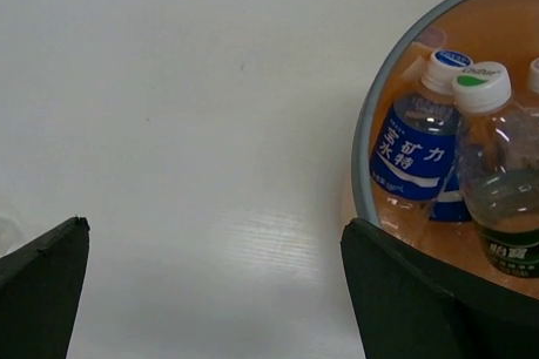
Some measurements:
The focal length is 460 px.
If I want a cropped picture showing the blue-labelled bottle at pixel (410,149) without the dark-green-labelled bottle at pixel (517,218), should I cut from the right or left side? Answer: Right.
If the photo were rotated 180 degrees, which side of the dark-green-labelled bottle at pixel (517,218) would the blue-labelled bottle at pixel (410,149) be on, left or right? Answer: Right.
